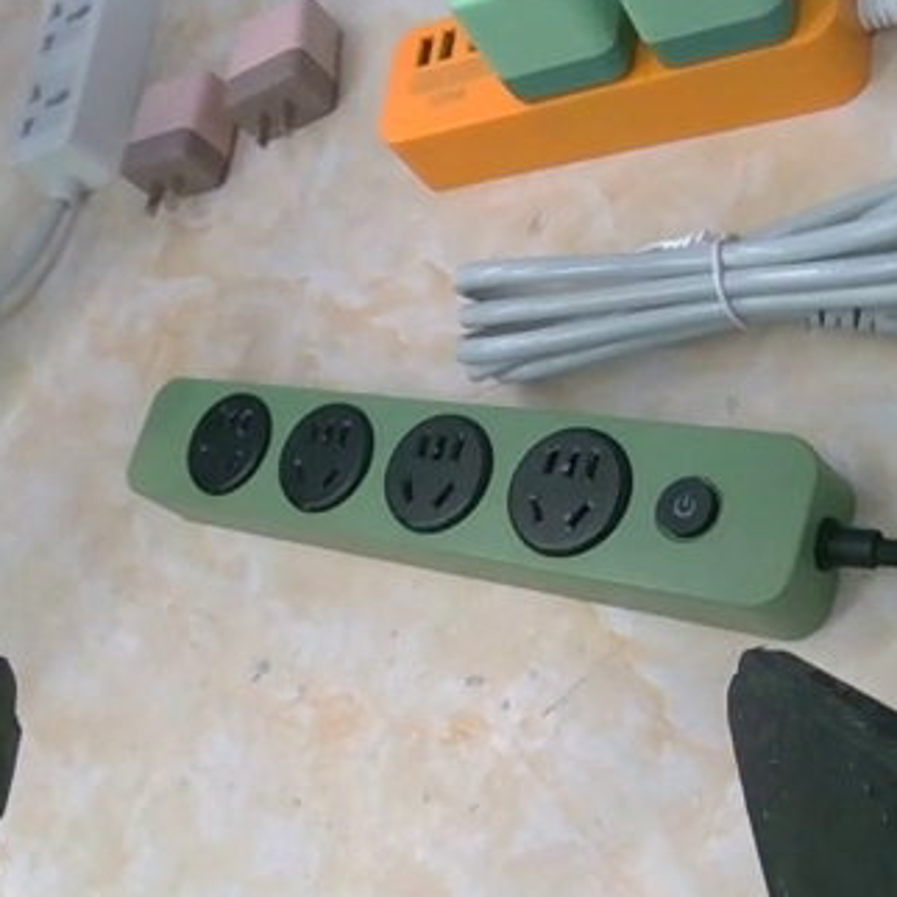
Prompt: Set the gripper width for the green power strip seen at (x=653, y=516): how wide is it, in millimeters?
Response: 48 mm

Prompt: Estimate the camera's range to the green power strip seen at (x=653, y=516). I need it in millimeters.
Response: 307 mm

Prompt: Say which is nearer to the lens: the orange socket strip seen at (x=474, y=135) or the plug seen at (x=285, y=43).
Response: The orange socket strip

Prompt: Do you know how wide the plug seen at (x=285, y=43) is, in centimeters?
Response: 5.2 cm

